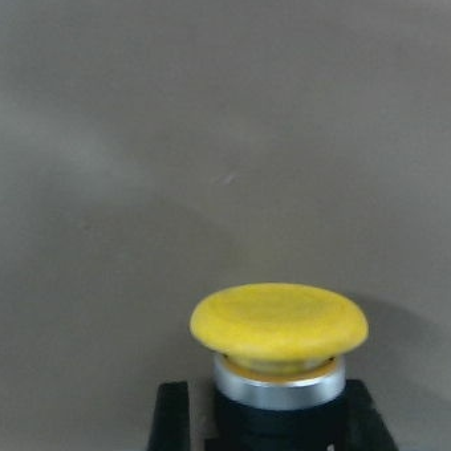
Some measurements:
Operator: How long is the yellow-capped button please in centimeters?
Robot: About 3.9 centimetres.
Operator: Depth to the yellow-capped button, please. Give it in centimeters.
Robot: About 13.0 centimetres.
